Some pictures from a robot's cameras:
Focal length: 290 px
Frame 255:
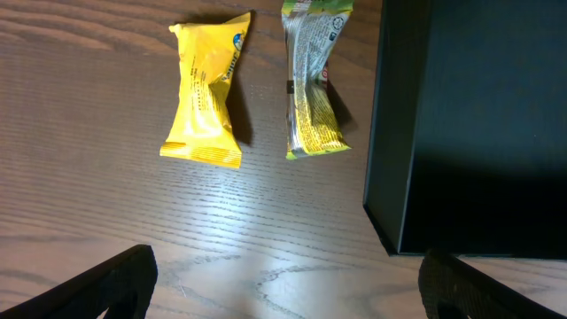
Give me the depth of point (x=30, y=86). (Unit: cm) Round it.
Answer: 25 cm.
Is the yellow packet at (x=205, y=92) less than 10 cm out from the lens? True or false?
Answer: False.
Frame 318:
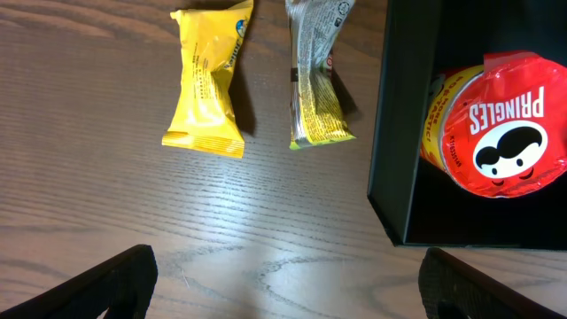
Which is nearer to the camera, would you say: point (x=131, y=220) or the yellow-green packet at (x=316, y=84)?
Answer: The yellow-green packet at (x=316, y=84).
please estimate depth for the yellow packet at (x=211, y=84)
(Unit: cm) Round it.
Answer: 20 cm.
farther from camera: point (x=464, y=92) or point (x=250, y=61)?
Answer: Point (x=250, y=61).
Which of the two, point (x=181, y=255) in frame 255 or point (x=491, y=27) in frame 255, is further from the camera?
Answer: Point (x=181, y=255) in frame 255.
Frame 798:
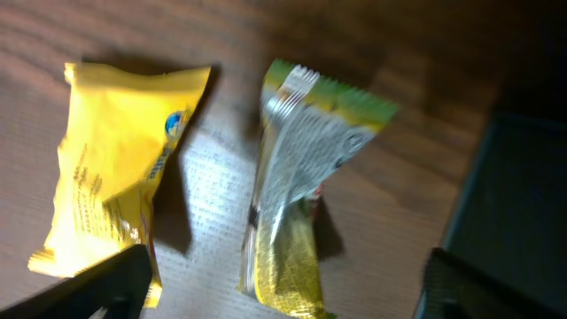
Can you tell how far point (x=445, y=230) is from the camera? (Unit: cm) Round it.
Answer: 15 cm.
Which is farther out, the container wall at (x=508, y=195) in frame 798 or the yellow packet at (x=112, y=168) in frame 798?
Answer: The container wall.
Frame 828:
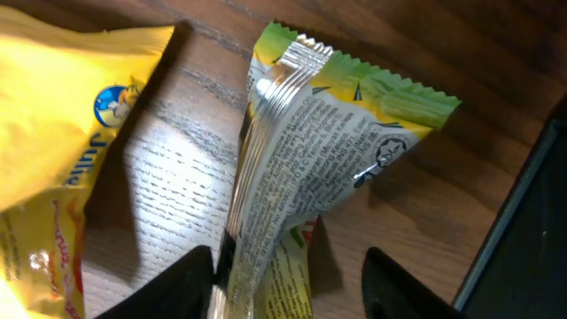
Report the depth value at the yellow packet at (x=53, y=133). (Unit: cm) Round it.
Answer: 7 cm.
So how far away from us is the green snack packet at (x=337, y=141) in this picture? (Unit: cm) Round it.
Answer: 7 cm.
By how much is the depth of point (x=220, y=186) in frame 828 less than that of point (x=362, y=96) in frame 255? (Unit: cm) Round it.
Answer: 13 cm.
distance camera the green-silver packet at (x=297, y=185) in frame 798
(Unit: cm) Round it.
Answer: 11 cm.
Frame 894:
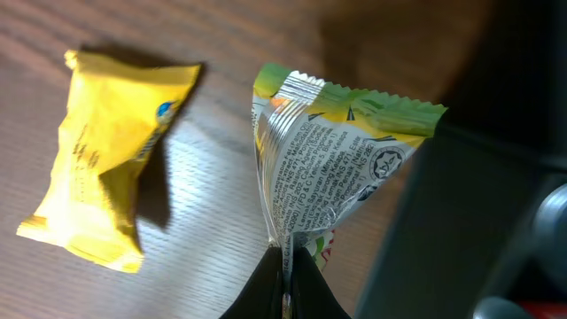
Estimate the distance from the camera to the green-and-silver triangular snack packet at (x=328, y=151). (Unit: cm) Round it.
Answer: 7 cm.
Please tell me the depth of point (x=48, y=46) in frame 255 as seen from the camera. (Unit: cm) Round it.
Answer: 24 cm.
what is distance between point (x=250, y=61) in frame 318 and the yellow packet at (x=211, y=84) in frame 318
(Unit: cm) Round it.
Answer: 5 cm.
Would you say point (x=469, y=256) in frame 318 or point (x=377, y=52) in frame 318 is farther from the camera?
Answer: Point (x=469, y=256) in frame 318.
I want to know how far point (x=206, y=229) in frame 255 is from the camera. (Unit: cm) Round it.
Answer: 28 cm.
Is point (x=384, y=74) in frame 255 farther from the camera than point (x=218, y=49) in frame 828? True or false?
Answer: True.
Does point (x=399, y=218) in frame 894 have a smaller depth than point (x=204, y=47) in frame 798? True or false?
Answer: False.
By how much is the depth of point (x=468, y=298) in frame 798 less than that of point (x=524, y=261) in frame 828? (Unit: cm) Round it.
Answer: 4 cm.
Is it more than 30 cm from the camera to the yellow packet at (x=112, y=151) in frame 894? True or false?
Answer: False.
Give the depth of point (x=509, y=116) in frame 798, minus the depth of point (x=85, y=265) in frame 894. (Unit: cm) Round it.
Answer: -6 cm.
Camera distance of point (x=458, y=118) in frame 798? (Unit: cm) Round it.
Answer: 13 cm.
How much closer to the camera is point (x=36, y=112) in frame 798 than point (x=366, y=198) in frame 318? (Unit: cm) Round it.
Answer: 12 cm.
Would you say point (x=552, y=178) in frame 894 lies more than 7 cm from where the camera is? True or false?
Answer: True.
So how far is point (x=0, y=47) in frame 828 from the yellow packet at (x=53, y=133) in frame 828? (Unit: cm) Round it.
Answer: 2 cm.
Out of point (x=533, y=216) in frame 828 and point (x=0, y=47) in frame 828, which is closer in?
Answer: Point (x=0, y=47) in frame 828.
